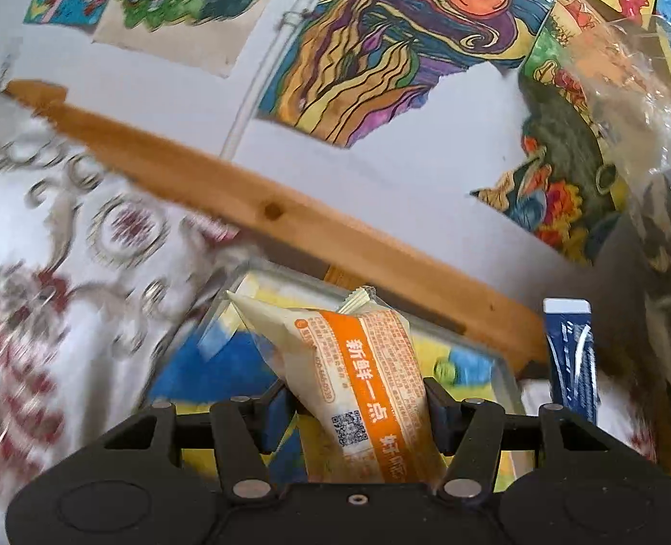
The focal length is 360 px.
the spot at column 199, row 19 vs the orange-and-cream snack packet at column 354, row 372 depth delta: 242 millimeters
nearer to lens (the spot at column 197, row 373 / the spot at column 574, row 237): The spot at column 197, row 373
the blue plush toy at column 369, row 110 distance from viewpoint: Not found
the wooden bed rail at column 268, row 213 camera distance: 382 millimeters
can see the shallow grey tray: Yes
